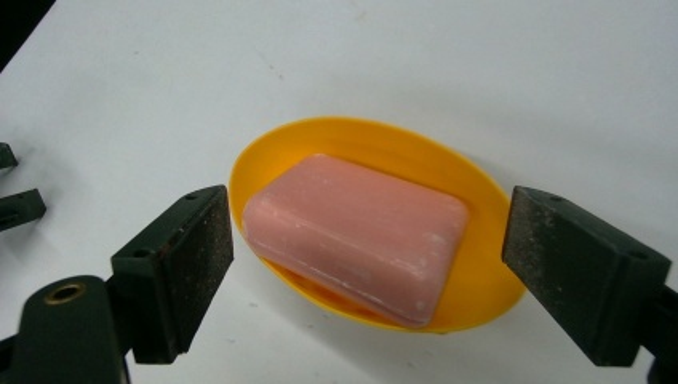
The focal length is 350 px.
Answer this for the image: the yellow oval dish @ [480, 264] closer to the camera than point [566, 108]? Yes
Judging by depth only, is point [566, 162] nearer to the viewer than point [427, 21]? Yes
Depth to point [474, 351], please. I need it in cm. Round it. Depth: 16 cm.
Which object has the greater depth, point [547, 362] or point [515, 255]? Point [547, 362] is farther.
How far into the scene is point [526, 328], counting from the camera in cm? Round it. Looks like 15 cm.
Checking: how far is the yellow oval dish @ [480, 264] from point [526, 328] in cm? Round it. Just about 5 cm.
